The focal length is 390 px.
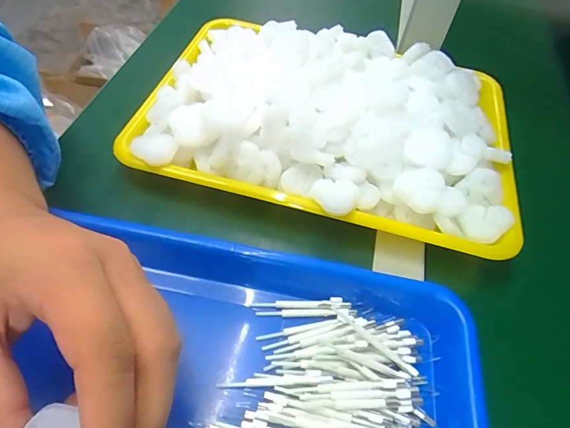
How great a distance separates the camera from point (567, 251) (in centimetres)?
99.3

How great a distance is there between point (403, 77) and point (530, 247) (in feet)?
2.895

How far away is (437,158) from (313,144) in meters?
0.097

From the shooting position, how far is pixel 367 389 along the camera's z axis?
0.769 feet

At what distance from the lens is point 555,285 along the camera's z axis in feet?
3.440

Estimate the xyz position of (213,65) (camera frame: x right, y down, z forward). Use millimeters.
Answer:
(-74, -152, 405)

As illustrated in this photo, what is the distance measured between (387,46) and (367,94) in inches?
4.03

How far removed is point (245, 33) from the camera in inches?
15.47

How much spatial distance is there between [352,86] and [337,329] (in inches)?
8.14

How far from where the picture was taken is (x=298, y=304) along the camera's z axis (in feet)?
0.901

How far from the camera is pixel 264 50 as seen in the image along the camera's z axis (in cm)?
38.2

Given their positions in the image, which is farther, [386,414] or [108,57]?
[108,57]

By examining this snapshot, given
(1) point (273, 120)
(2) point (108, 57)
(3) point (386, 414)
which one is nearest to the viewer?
(3) point (386, 414)

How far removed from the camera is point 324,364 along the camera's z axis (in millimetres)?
247

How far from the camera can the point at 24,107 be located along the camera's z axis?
0.795 feet

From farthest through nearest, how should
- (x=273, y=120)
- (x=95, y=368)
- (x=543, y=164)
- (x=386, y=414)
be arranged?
1. (x=543, y=164)
2. (x=273, y=120)
3. (x=386, y=414)
4. (x=95, y=368)

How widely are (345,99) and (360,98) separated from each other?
0.012 m

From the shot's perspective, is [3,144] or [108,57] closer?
[3,144]

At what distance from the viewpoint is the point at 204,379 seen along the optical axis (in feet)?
0.794

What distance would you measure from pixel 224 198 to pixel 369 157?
0.125 meters

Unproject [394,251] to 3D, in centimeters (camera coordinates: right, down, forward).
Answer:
(9.5, 3.3, 34.7)

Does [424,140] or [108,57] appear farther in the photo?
[108,57]

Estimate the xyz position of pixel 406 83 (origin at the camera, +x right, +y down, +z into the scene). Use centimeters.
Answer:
(10.9, -11.7, 36.1)
